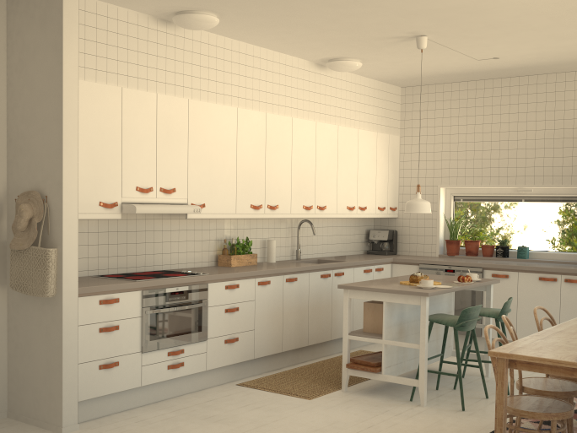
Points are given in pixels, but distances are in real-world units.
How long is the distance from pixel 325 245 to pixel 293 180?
1.31 meters

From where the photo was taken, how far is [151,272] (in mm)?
5992

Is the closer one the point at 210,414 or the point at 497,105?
the point at 210,414

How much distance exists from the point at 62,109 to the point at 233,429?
2343mm

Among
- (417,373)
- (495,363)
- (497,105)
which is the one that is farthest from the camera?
(497,105)

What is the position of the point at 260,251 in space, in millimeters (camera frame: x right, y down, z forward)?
(-277, 348, 7311)

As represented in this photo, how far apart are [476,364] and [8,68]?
4867 mm

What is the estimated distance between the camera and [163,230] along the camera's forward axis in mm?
6263

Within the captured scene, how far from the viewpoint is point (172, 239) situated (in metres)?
6.35

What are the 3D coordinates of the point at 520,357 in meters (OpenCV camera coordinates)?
(1.16, 0.70, 3.71)

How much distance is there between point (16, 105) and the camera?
197 inches

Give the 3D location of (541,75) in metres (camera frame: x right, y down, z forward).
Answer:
(2.64, -1.47, 7.88)

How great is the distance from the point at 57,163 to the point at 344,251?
4.41 m

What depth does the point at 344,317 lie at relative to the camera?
5960 millimetres

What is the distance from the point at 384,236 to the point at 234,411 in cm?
389

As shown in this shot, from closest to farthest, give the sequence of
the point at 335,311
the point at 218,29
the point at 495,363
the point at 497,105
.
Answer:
the point at 495,363 → the point at 218,29 → the point at 335,311 → the point at 497,105

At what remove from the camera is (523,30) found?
19.7 ft

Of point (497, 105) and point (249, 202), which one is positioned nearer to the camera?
point (249, 202)

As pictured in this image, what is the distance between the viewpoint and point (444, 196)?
864 centimetres

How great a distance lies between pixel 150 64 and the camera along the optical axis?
5.68 m

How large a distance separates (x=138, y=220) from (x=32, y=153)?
4.29 feet

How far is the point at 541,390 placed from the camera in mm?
4394

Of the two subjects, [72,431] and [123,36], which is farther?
[123,36]
